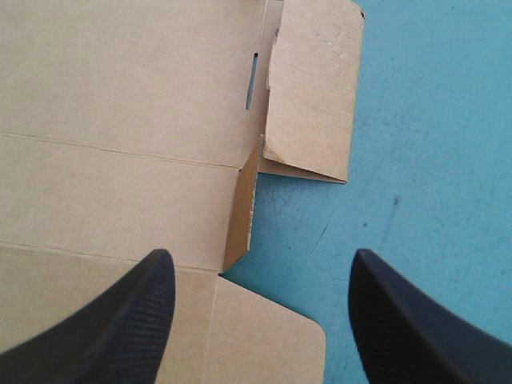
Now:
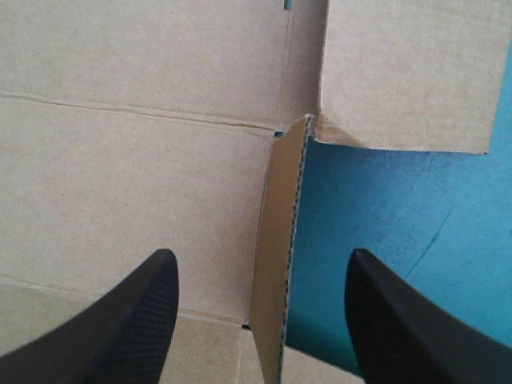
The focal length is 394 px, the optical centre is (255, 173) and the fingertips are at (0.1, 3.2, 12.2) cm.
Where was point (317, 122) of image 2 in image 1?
[264, 146]
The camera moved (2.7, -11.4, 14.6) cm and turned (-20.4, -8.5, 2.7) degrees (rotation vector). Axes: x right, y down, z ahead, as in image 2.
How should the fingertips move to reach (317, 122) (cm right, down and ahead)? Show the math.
In image 1: (264, 146)
Lens distortion: small
Without the rotation = (264, 146) rotated by (20.4, 8.5, -2.7) degrees = (322, -9)
Disparity in y = -9 - 122 = -131 px
Pixels from centre = -9 - 173 = -182 px
Depth = (focal length * move down - pixels from centre * move ahead) / disparity = (394 * (-11.4) - (-182) * 14.6) / (-131) = (-4491.6 - (-2657.2)) / (-131) = -1834.4 / (-131) = 14.0 cm
Right of the camera = (x - centre x) * depth / focal length = (317 - 255) * 14.0 / 394 = 2.2 cm
Down from the camera = (y - centre y) * depth / focal length = (122 - 173) * 14.0 / 394 = -1.8 cm
From the fingertips = (right, down, depth) - fingertips = (2.2, -1.8, 14.0) - (0.1, 3.2, 12.2) = (2.1, -5.0, 1.8) cm
Would the fingertips close on that exact spot? no
